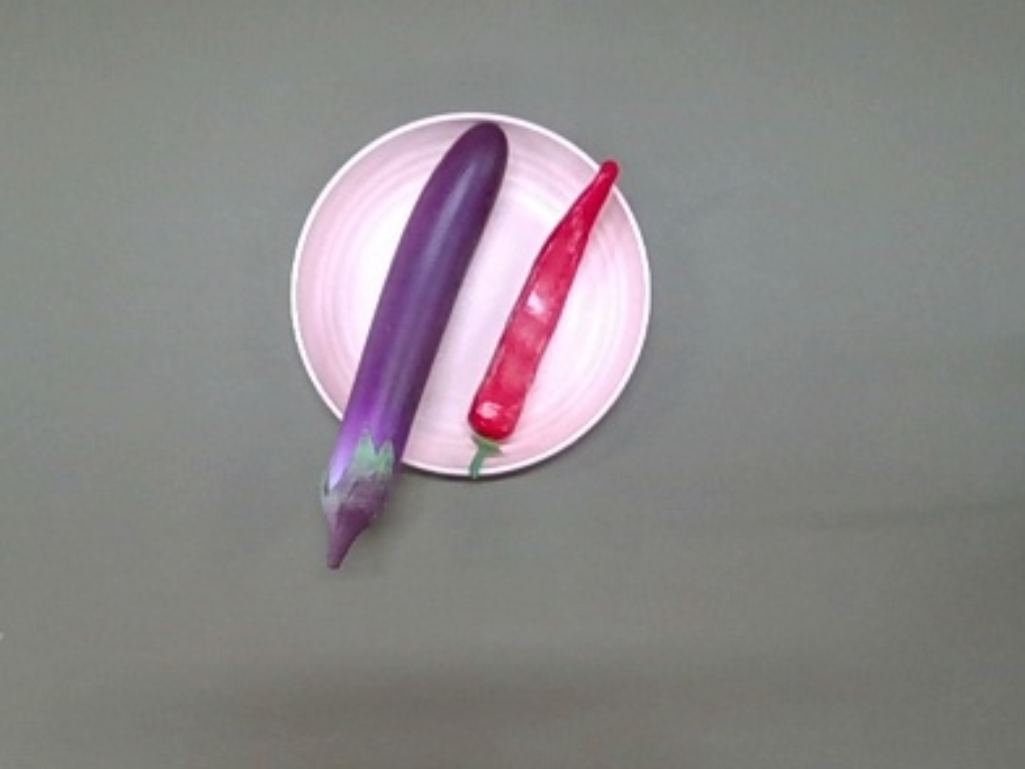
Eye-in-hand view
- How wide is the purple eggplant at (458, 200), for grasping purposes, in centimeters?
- Roughly 3.7 cm.
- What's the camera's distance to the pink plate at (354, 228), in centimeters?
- Roughly 56.5 cm.
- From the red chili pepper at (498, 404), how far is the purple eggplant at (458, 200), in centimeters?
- Roughly 10.9 cm.
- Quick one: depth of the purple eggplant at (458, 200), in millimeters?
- Roughly 530 mm.
